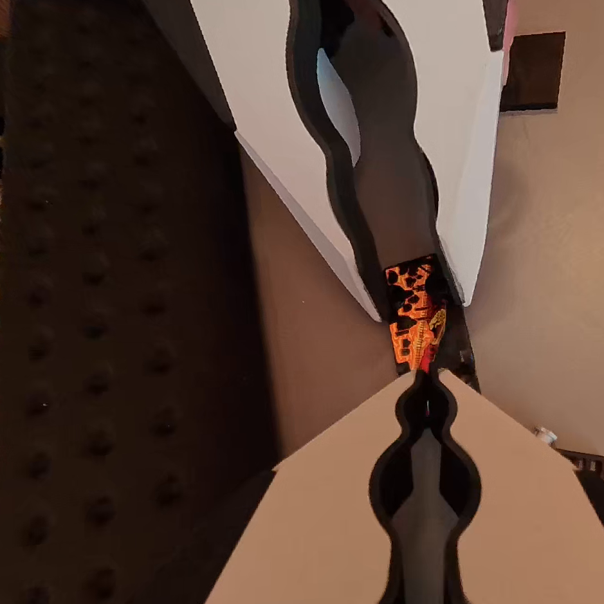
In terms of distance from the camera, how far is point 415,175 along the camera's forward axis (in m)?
0.202

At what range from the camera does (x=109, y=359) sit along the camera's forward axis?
192mm

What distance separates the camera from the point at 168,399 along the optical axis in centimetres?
17.4

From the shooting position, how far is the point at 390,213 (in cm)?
19.8

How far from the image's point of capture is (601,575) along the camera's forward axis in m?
0.060

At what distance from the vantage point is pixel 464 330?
16.2 centimetres

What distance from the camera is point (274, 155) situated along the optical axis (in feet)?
0.516

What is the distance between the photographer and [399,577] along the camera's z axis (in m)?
0.067

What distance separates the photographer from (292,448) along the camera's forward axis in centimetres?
17.0
